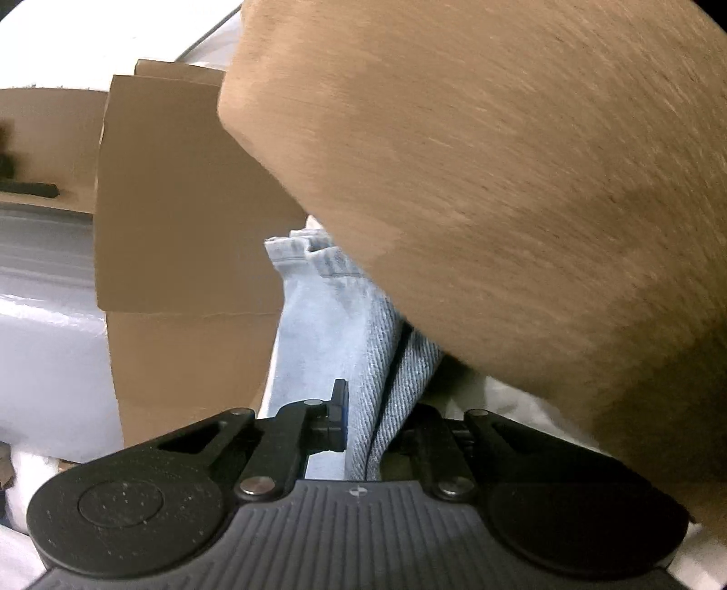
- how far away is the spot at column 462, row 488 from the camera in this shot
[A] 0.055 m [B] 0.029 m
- A
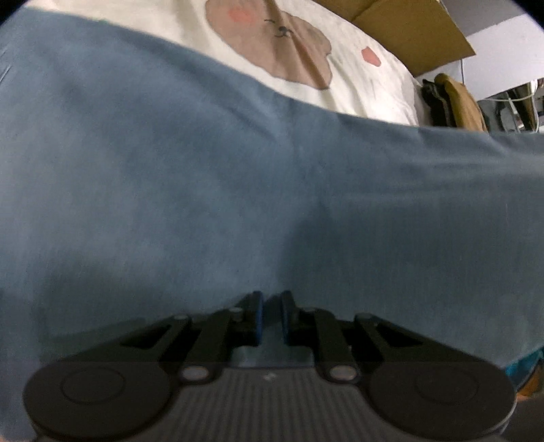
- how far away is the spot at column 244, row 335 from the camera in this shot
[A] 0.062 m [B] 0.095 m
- B
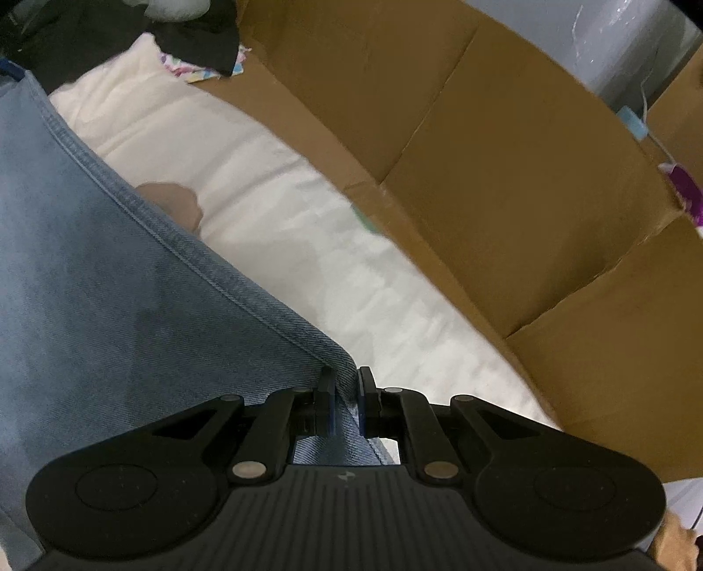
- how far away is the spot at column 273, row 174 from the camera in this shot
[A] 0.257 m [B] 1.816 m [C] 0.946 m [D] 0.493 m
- A
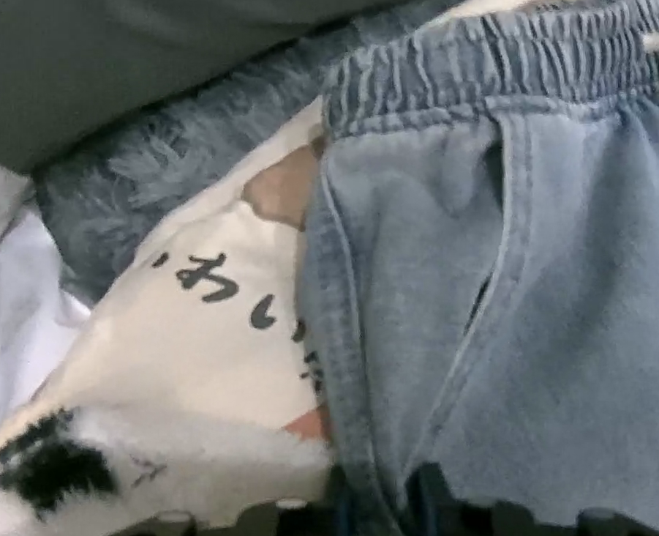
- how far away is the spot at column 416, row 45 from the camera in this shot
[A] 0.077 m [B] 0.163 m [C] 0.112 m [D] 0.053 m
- B
